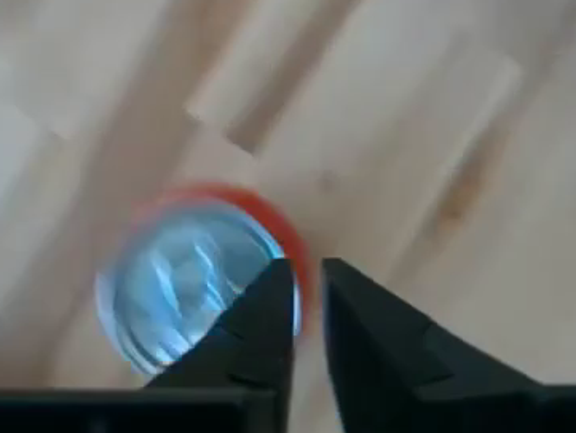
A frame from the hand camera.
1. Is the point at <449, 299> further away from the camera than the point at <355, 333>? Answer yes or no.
yes
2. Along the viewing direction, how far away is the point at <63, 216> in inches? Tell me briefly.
The camera is 10.6 in from the point at <63, 216>.
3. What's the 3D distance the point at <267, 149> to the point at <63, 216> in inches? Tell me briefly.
About 4.5 in, straight-line.
